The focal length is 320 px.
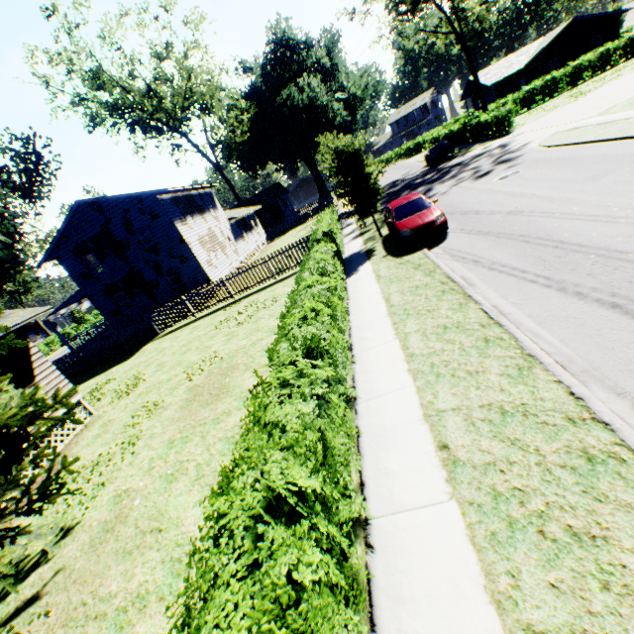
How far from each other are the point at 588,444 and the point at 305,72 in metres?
61.5

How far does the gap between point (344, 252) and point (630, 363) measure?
1412cm

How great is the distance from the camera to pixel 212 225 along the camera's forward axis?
2856 centimetres

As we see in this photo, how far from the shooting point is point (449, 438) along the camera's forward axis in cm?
453

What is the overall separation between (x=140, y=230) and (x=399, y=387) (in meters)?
28.2

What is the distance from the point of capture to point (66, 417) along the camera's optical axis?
7.70 m

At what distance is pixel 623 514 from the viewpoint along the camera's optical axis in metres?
2.98

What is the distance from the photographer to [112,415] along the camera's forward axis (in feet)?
40.2

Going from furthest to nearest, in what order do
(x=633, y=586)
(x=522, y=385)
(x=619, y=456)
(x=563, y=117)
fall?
1. (x=563, y=117)
2. (x=522, y=385)
3. (x=619, y=456)
4. (x=633, y=586)

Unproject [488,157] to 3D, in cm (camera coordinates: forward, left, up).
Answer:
(2264, -1228, 1143)

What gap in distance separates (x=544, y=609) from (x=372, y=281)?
952 cm

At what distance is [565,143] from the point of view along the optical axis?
1584cm

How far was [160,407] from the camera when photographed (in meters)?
10.7

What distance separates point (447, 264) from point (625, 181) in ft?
17.9

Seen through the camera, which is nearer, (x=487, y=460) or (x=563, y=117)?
(x=487, y=460)

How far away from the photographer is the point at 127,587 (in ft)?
16.4

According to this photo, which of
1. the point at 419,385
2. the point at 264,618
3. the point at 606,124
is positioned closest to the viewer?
the point at 264,618

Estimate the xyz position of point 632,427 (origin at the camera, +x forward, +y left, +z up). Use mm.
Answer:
(3689, -3672, -1286)

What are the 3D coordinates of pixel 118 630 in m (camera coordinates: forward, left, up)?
(4.44, 2.78, -4.39)

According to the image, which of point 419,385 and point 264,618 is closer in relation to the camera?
point 264,618

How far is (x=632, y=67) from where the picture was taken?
28047mm

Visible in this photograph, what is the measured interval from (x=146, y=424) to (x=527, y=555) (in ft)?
33.8

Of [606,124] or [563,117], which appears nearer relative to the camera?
[606,124]
